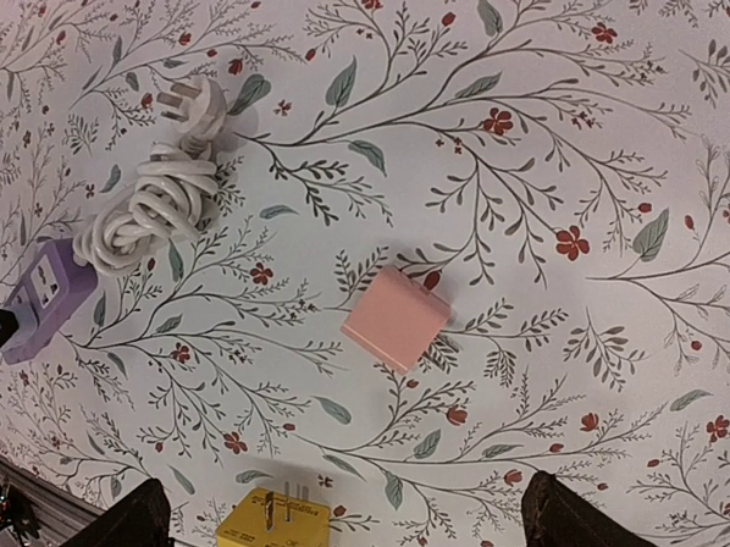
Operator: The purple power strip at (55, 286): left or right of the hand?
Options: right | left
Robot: left
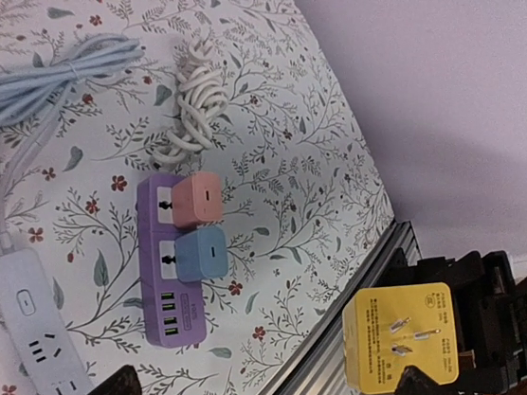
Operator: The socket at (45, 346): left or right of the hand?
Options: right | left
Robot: left
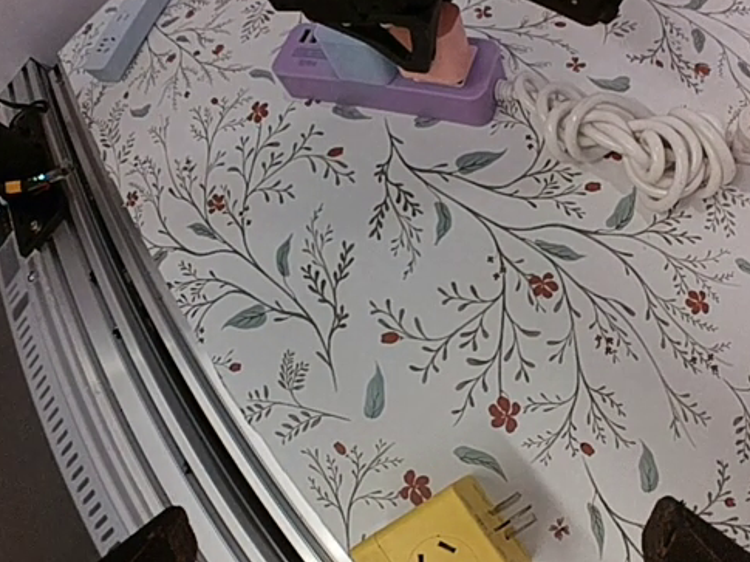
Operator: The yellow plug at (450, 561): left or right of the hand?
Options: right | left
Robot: right
